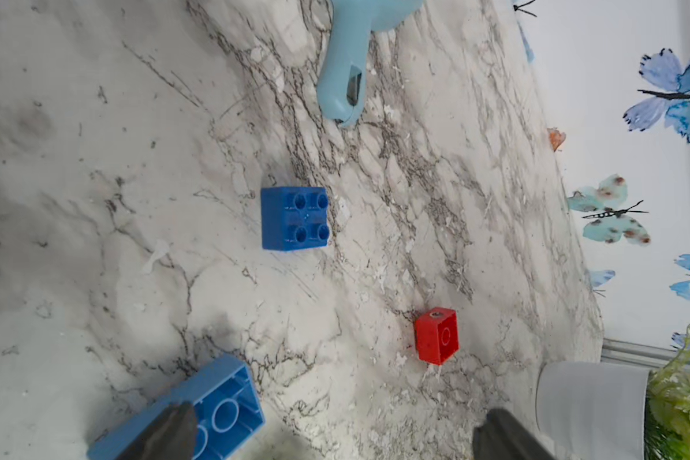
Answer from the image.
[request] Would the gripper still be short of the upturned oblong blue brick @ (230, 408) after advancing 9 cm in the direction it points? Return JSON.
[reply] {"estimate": false}
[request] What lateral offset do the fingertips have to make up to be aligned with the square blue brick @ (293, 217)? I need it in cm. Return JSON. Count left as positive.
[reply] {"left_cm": 2.0}
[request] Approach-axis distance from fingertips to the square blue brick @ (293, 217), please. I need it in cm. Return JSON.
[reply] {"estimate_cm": 11.6}
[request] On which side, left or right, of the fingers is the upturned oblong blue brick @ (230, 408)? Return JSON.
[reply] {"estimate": "left"}
